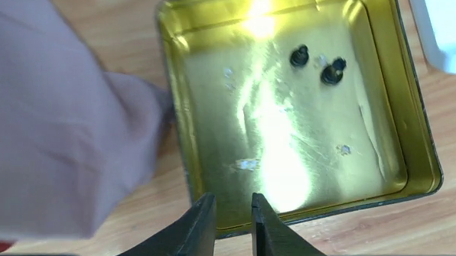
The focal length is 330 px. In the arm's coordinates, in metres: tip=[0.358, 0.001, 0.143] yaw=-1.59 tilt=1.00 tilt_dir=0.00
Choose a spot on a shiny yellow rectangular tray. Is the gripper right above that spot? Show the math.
Shiny yellow rectangular tray: pixel (302, 140)
Going straight down, the gripper lands at: (243, 201)
Offset right in the picture ≈ 0.048 m
Offset up in the picture ≈ 0.050 m
Picture right, in the arm's axes = (cos(yaw), sin(yaw)) = (cos(-1.59), sin(-1.59)) = (-0.019, -1.000)
Picture up, in the arm's axes = (-sin(yaw), cos(yaw)) = (1.000, -0.019)
Move = offset right * picture right + offset up * picture up = 0.048 * (-0.019, -1.000) + 0.050 * (1.000, -0.019) = (0.049, -0.049) m
Target = tip + move = (0.358, 0.001) + (0.049, -0.049) = (0.407, -0.048) m
Distance to move = sqrt(0.049^2 + (-0.049)^2) = 0.069 m
Lined up (within 0.02 m)? 0.069 >= 0.02, so no
